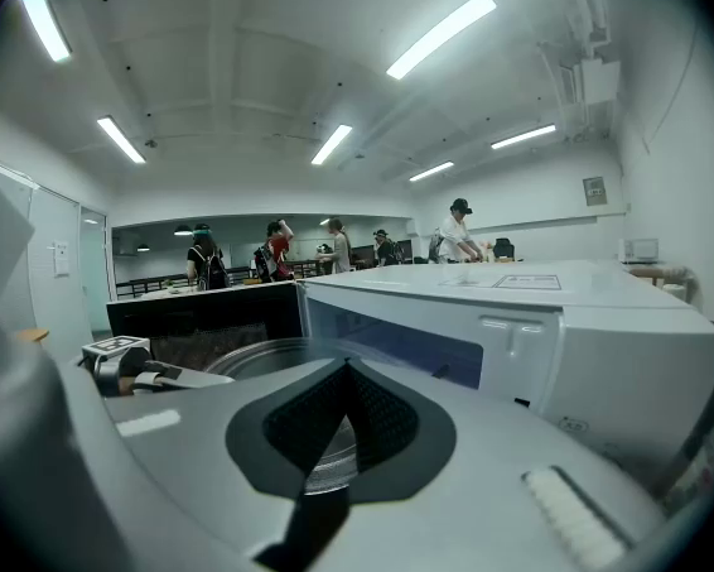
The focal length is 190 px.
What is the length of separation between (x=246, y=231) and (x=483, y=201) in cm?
620.8

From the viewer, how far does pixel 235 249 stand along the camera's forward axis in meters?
4.205

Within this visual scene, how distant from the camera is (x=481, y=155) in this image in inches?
152.37

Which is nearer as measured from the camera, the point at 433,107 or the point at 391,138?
the point at 433,107

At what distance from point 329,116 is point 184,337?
13.827 feet

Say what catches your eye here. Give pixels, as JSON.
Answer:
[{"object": "plate", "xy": [261, 356]}]

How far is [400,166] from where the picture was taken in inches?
188.40

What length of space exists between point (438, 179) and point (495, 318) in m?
6.349

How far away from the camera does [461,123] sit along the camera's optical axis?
2.835 meters

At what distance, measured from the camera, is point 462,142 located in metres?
3.487

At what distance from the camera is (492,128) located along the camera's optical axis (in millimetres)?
2795

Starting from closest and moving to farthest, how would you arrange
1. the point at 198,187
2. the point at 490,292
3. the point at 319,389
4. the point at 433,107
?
the point at 319,389 → the point at 490,292 → the point at 433,107 → the point at 198,187

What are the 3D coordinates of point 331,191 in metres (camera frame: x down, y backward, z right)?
(-2.472, -4.594, -0.672)

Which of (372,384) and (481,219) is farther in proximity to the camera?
(481,219)

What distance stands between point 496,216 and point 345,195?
404.6 centimetres

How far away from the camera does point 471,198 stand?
4497 millimetres

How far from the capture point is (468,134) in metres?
3.171

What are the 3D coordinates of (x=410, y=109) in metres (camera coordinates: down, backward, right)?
(-3.232, -2.623, 1.026)
